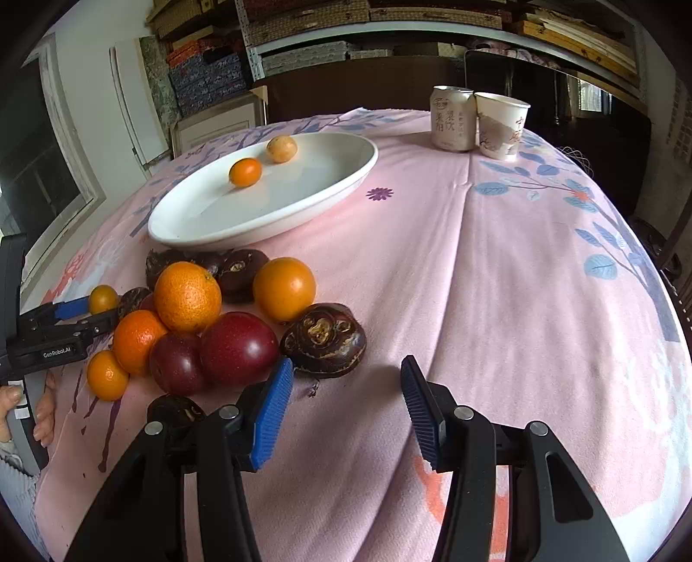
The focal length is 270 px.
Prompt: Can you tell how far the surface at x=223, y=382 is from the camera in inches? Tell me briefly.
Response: The camera is separated from the surface at x=223, y=382 by 4.5 in.

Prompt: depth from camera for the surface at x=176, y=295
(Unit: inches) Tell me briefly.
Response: From the viewpoint of this photo, the surface at x=176, y=295 is 5.1 in away.

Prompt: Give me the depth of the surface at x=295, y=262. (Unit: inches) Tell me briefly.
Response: Measured from the camera, the surface at x=295, y=262 is 5.8 in away.

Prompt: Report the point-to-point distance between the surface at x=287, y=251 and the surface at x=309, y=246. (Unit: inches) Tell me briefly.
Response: The surface at x=287, y=251 and the surface at x=309, y=246 are 0.7 in apart.

